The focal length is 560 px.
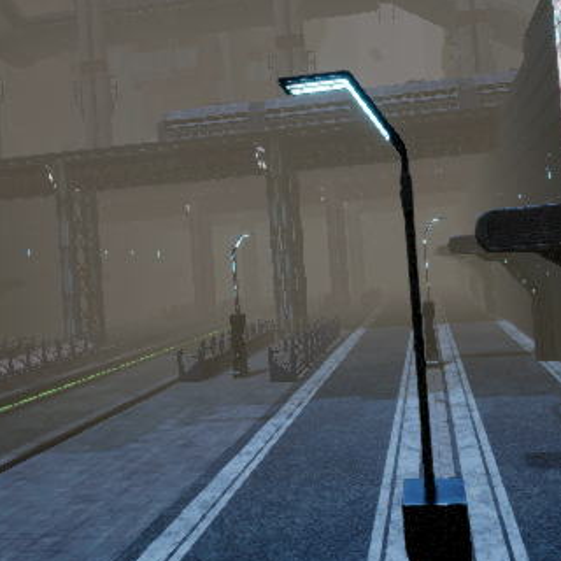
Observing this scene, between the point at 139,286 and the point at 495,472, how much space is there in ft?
211

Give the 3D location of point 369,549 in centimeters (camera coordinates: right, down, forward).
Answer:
(136, 394, 841)

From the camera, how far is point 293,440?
551 inches

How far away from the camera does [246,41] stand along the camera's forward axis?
61.6 meters

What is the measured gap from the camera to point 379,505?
982 cm

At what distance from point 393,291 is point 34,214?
136ft

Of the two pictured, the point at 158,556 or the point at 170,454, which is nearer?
the point at 158,556

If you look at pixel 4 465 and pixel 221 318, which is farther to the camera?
pixel 221 318

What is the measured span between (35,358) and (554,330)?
1011 inches

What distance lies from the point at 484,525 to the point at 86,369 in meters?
26.5

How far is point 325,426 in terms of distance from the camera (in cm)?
1489

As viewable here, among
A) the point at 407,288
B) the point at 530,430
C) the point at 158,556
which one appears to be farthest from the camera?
the point at 407,288

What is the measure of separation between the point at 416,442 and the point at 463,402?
3559 millimetres

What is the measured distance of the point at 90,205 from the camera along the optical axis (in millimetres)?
39058

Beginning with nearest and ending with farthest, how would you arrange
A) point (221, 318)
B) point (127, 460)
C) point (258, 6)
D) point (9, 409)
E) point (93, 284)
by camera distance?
point (127, 460), point (9, 409), point (93, 284), point (258, 6), point (221, 318)

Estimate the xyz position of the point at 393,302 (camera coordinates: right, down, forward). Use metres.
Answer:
(11.35, 2.04, 54.27)

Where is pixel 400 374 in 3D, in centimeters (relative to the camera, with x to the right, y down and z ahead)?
(452, 340, 2045)

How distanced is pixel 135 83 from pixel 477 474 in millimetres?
60376

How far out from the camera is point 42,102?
75.6 m

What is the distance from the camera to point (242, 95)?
61.2 metres

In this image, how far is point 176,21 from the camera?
161 feet

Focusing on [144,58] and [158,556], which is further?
[144,58]

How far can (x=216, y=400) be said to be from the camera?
19.3 meters
